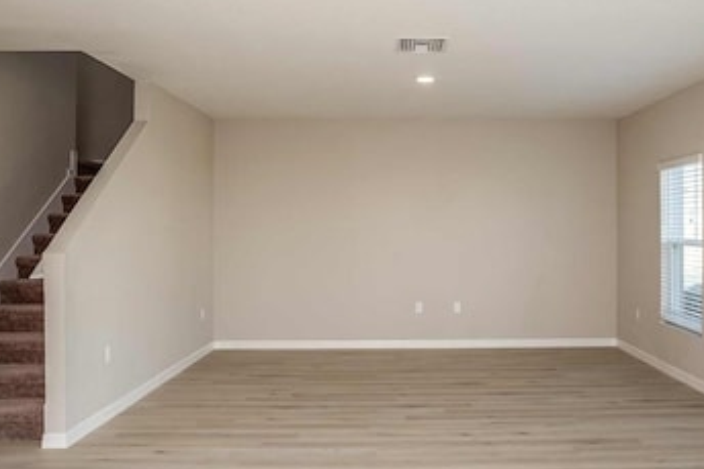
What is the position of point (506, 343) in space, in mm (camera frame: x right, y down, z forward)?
(1731, 1204, 7159)

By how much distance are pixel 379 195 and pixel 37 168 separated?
3253 millimetres

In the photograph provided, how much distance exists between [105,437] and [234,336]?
117 inches

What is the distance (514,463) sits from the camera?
3657 millimetres

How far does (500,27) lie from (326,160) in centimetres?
373

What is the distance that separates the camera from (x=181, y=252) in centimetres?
628

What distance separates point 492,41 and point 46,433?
3673 millimetres

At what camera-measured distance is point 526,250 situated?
7.14 metres

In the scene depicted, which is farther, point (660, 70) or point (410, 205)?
point (410, 205)

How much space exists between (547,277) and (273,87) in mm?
3659

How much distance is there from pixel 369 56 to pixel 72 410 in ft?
9.76

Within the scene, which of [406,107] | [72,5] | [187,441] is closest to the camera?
[72,5]

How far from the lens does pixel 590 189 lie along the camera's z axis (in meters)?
7.10

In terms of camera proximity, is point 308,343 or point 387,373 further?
point 308,343

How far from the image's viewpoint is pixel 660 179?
19.5ft

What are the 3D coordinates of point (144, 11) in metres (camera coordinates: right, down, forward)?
(-1.10, -1.20, 3.67)

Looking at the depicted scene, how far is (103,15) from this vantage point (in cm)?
377

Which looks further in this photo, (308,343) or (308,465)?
(308,343)

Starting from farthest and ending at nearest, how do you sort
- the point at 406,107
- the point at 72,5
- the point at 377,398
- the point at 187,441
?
the point at 406,107
the point at 377,398
the point at 187,441
the point at 72,5

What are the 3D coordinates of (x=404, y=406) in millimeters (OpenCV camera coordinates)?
(406, 1288, 4926)

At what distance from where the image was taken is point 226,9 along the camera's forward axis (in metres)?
3.58

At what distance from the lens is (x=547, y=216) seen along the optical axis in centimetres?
712

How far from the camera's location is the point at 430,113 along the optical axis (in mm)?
6740
